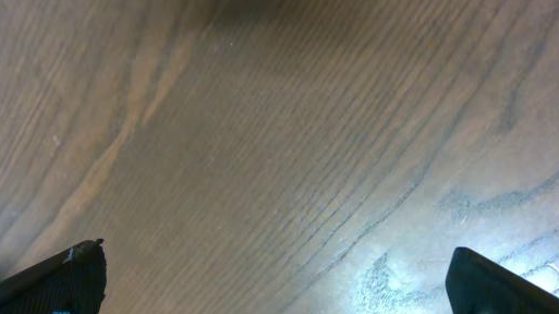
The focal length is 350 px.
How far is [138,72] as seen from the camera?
24.9cm

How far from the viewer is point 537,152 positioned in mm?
196

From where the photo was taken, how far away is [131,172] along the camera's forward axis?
264 mm

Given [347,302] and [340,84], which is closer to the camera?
[340,84]

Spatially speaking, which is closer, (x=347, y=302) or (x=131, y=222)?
(x=347, y=302)

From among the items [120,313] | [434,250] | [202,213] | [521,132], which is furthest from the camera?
[120,313]

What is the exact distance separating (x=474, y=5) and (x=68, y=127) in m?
0.290

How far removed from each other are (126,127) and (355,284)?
0.195 m

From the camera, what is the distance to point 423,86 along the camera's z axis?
0.205m

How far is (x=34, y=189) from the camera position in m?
0.289

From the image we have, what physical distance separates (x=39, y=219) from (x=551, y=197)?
14.45 inches

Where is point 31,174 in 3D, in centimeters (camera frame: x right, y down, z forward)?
(-20.7, 1.5, 28.8)

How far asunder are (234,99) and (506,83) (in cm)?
16.0

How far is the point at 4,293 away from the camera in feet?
0.221

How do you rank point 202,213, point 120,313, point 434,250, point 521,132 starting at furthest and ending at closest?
point 120,313 → point 202,213 → point 434,250 → point 521,132

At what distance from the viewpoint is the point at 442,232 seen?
216 mm

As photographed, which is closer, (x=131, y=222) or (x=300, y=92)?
(x=300, y=92)

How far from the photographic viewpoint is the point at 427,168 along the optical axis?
0.212m

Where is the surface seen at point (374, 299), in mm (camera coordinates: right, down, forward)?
(62, 92, 234)

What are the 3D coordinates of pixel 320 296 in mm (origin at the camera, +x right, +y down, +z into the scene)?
(28, 94, 242)

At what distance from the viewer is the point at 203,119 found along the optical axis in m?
0.242

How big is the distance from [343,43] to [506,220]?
0.459 feet

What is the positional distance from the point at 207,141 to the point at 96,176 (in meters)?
0.100
